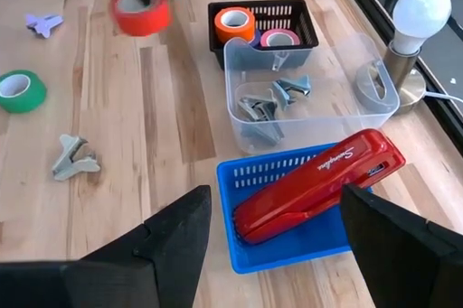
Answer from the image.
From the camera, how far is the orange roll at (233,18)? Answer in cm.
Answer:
Around 46.3 centimetres.
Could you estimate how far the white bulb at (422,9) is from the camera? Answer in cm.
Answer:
About 32.2 centimetres.
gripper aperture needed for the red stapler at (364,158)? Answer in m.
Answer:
Roughly 0.049 metres.
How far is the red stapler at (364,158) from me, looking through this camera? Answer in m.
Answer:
0.241 metres from the camera.
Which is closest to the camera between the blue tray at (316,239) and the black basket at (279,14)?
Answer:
I'd say the blue tray.
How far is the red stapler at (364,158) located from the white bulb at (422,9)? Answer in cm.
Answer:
20.3 centimetres
